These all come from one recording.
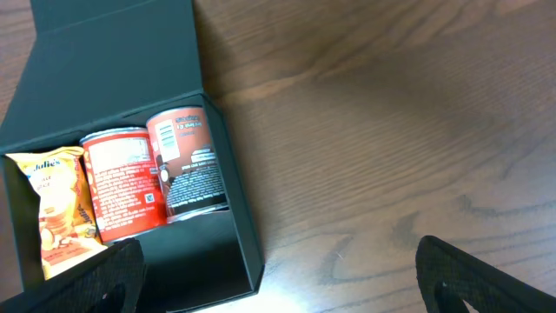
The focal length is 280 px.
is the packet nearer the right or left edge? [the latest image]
left
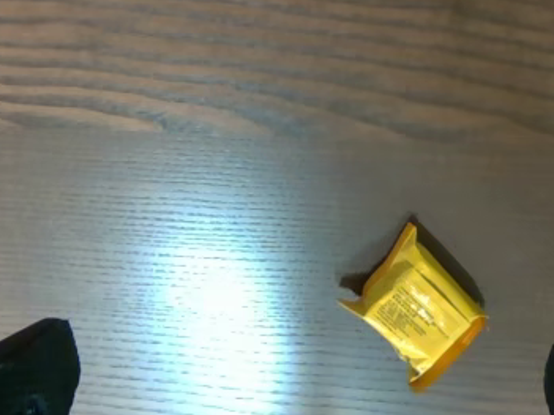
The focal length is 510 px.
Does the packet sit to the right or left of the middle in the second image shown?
right
